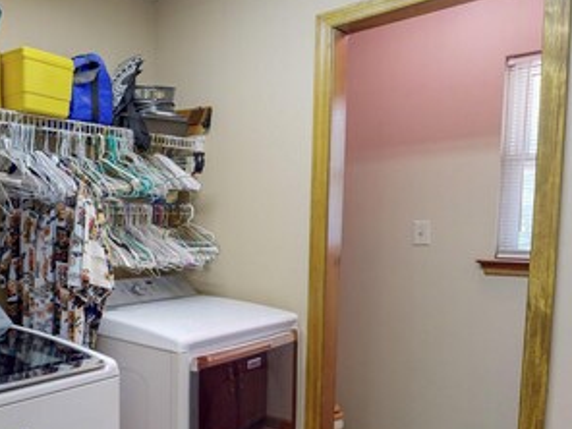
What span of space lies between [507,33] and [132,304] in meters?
2.15

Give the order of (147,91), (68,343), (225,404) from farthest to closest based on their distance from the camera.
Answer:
(147,91)
(225,404)
(68,343)

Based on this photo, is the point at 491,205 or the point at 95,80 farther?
the point at 491,205

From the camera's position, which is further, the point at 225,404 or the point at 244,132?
the point at 244,132

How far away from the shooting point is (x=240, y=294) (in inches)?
96.3

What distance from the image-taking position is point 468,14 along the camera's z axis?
2.91 m

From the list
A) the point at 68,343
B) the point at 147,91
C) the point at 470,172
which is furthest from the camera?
the point at 470,172

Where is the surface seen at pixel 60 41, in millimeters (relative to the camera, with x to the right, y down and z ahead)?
(-1001, -756, 2324)

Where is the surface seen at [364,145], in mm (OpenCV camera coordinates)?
(415, -373, 3205)

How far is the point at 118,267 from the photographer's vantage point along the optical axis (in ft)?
7.08

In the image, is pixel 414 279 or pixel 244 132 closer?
pixel 244 132

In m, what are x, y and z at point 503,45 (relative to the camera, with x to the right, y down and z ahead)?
(0.99, -0.78, 2.82)

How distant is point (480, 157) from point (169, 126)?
4.98 ft

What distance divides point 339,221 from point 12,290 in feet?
4.33

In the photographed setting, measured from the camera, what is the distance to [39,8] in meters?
2.24

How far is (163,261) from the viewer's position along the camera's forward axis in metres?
2.14

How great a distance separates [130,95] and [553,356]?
1.80m

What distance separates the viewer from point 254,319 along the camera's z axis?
2.04 meters

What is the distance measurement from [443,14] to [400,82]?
362 millimetres

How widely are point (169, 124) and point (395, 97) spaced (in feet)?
4.23

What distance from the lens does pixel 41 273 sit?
1758mm

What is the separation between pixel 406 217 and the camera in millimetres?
3024

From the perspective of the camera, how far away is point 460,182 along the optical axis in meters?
2.88
